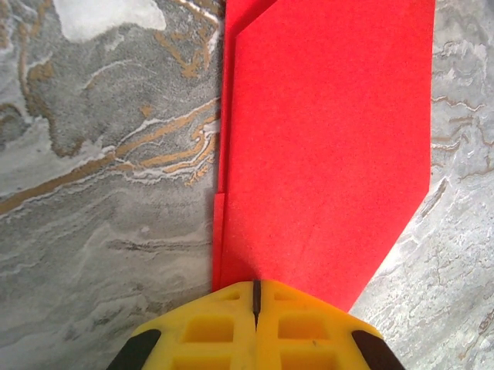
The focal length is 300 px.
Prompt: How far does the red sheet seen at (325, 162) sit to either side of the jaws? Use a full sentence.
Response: Relative to the jaws, the side-to-side position of the red sheet is 2.2 centimeters to the right.

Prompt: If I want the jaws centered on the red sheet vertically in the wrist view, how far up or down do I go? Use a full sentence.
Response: In the gripper's frame, the red sheet sits relative to its pointing line, up or down, at 3.7 centimeters up.

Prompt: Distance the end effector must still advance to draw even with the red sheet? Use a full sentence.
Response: Looking down the gripper's axis, the fingertips are behind the red sheet by 2.2 centimeters.

